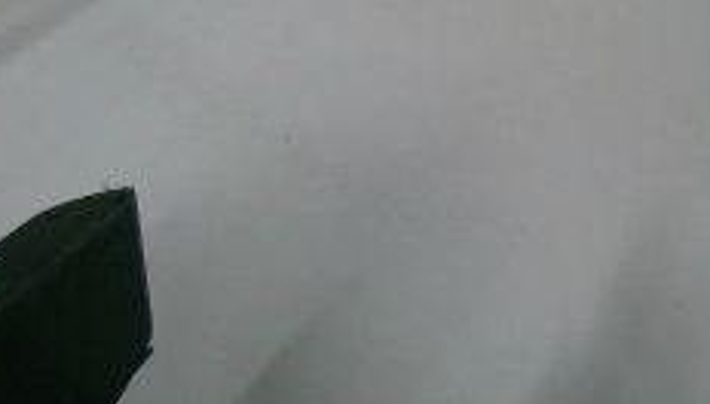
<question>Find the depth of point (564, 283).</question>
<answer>5.2 inches.</answer>
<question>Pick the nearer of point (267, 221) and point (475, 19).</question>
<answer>Point (267, 221).</answer>
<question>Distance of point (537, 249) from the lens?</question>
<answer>5.4 inches.</answer>
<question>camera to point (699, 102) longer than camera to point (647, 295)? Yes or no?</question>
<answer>Yes.</answer>
